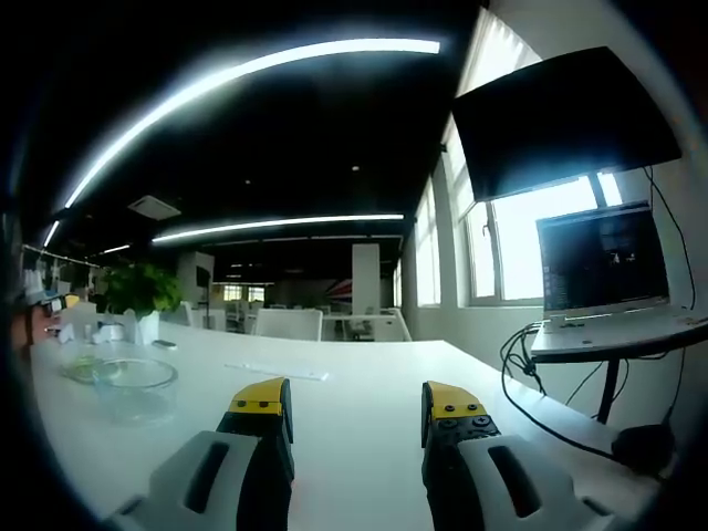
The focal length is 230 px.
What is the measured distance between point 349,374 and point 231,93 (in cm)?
245.7

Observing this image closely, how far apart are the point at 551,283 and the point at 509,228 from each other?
105.6 cm

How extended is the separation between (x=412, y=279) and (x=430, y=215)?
1.753 m

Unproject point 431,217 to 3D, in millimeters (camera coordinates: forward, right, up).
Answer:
(3233, 971, 811)

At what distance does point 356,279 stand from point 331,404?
5147 mm

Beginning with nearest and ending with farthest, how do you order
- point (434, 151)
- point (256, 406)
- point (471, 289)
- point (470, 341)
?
point (256, 406) < point (470, 341) < point (471, 289) < point (434, 151)

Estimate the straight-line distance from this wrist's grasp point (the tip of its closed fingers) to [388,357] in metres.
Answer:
0.693

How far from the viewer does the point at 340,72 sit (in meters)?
1.455

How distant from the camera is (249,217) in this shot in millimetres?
3989

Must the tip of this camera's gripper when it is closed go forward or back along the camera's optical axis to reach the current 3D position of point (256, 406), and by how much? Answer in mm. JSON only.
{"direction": "back", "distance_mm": 54}

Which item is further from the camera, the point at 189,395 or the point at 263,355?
the point at 263,355

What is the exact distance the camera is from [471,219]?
1.890 m

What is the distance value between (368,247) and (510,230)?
4.548 m

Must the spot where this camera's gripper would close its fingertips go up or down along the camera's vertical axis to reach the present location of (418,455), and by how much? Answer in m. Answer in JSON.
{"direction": "down", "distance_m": 0.158}

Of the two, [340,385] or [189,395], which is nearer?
[189,395]

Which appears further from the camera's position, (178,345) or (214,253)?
(214,253)

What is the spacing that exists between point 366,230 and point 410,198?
1621 millimetres

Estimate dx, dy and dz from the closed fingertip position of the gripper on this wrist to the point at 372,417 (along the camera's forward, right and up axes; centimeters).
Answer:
(19.7, 0.1, -17.5)

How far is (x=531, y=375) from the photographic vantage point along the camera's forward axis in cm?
40.3

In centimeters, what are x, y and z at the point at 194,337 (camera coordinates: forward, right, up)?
(88.7, -82.8, -31.3)

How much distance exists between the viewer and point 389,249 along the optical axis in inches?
224.54

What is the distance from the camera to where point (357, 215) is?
412.1 centimetres

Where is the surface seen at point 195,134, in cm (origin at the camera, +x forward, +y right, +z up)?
(179.4, -193.8, 159.1)

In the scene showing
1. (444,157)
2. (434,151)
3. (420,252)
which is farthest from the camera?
(420,252)

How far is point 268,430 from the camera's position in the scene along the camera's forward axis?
0.061 meters

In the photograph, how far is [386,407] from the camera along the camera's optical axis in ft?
1.188

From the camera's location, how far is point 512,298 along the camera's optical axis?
1253 millimetres
